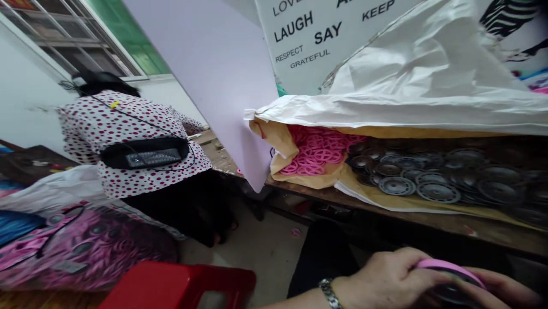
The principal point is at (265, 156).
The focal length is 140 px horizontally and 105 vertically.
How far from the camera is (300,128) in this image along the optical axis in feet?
2.041

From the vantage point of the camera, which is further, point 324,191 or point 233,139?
point 324,191

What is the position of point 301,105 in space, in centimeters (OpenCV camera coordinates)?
(9.0, -16.9, 34.2)

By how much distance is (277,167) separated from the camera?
487 mm

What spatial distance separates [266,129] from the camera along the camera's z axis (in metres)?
0.408

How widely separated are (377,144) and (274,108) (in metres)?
0.374

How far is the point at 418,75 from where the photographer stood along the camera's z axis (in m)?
0.418

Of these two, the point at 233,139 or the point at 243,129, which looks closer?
the point at 233,139

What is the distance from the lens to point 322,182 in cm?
39.8

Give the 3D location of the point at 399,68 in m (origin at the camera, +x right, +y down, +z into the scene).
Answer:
(0.490, -0.423, 0.496)

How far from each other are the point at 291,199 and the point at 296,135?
0.713m

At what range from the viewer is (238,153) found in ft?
1.158

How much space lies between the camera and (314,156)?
1.718ft

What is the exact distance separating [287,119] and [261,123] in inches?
3.95

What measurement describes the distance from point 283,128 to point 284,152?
103mm

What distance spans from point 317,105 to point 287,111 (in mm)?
71

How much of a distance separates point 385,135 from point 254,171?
0.369 m

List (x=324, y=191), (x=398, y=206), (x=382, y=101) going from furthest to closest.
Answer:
(x=324, y=191) > (x=398, y=206) > (x=382, y=101)

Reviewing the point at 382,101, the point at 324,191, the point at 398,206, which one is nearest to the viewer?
the point at 382,101

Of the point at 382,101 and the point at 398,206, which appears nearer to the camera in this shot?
the point at 382,101

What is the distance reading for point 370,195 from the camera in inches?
13.15

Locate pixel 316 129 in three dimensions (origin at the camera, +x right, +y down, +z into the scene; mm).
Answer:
(222, -158, 598)

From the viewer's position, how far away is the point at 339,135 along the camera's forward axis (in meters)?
0.551
